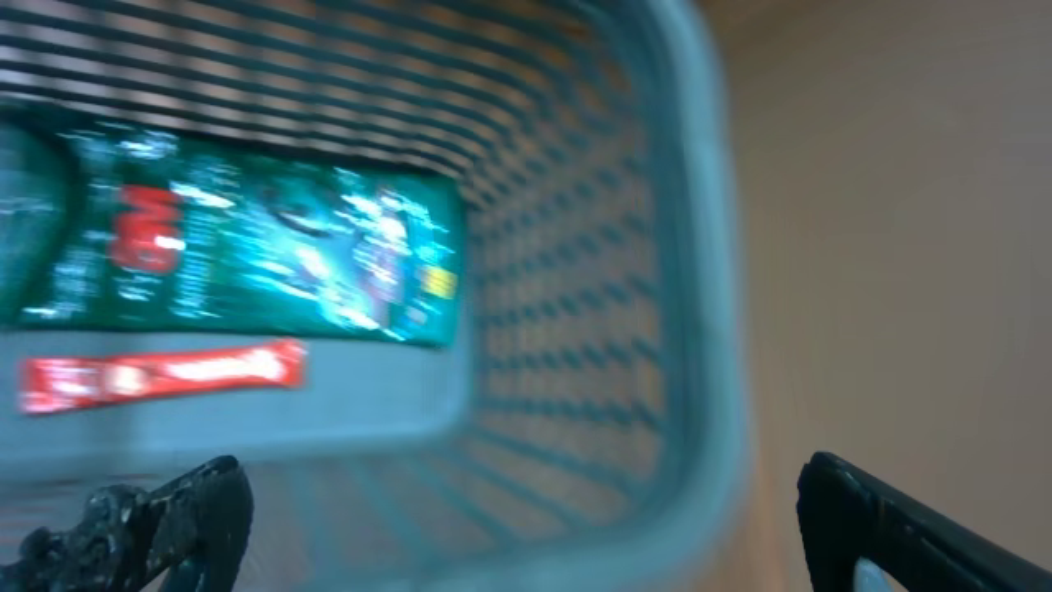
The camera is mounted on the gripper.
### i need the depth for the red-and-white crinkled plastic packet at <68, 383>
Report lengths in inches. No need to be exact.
Around 13 inches.

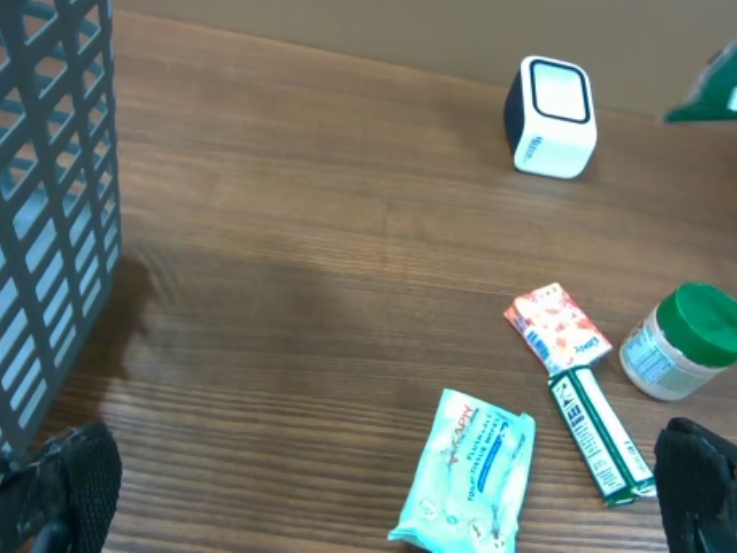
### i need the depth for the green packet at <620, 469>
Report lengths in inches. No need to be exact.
Around 14 inches.

